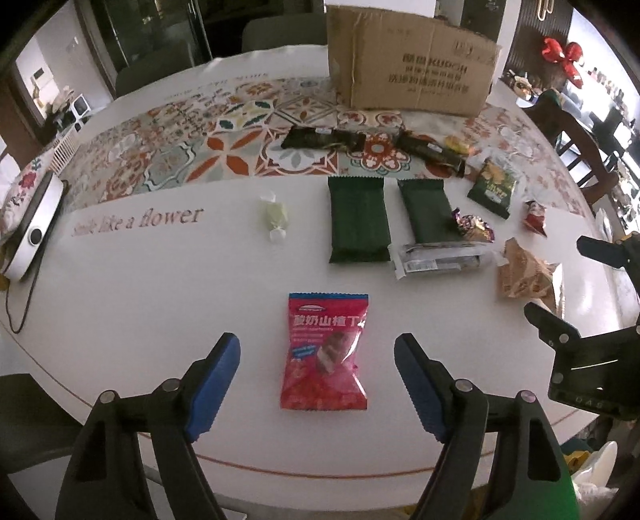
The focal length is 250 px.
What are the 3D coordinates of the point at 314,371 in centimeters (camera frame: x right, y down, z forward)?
(-0.2, 6.3, 14.8)

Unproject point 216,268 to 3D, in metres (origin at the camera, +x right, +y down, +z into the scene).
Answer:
(-0.086, -0.003, 0.198)

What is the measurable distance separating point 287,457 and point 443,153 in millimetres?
329

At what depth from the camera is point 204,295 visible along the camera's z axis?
18.8 centimetres

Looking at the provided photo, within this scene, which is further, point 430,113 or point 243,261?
point 430,113

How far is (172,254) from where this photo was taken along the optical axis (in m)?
0.207

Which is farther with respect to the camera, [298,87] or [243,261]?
[298,87]

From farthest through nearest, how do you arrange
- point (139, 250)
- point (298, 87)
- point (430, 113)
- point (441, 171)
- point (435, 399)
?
point (298, 87)
point (430, 113)
point (441, 171)
point (139, 250)
point (435, 399)

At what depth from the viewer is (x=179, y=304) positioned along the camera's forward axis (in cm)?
18.6

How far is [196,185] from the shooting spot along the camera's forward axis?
0.794 feet

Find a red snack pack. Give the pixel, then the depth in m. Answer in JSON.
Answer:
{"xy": [324, 352], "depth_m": 0.153}

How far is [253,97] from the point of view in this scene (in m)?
0.324

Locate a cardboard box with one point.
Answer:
[408, 64]

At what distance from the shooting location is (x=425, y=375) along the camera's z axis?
75 millimetres

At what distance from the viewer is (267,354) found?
0.551 feet

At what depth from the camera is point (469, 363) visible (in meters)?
0.155

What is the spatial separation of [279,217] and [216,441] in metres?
0.189

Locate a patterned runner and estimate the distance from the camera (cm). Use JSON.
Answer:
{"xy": [200, 148], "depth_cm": 27.2}

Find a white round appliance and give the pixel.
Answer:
(28,224)

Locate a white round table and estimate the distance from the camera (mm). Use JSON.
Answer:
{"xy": [140, 288], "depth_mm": 194}

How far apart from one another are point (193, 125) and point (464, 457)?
450mm

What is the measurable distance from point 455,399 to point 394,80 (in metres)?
0.343

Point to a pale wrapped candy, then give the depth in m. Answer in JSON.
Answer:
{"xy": [274, 216], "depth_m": 0.205}
